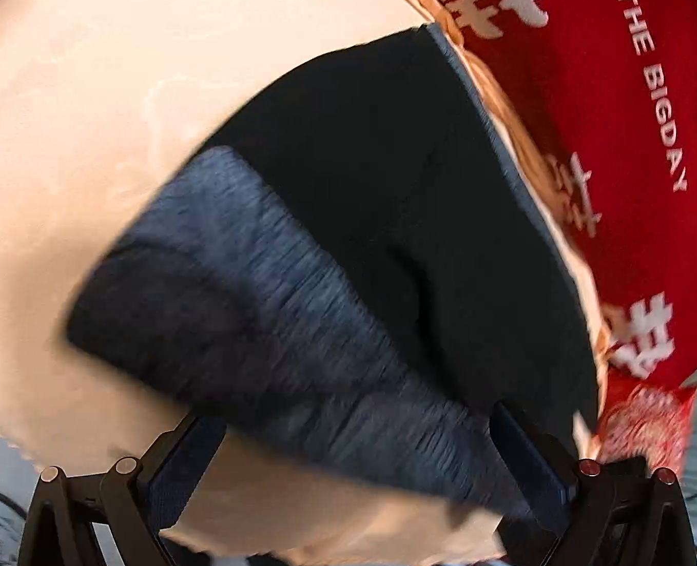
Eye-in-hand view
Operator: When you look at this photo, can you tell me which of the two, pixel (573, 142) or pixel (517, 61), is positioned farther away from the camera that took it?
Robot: pixel (573, 142)
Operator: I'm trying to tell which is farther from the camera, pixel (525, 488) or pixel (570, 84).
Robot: pixel (570, 84)
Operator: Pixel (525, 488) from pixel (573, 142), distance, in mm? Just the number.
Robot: 358
